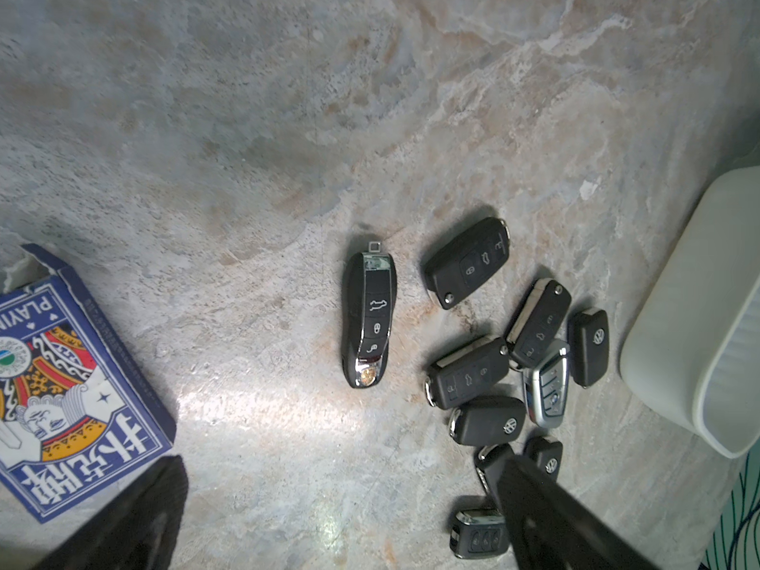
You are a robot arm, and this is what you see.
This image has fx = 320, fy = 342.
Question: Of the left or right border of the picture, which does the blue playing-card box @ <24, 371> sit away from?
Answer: right

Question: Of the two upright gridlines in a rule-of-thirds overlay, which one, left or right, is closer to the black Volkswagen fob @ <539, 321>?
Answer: right

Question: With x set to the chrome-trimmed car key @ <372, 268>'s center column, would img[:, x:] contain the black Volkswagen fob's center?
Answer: yes

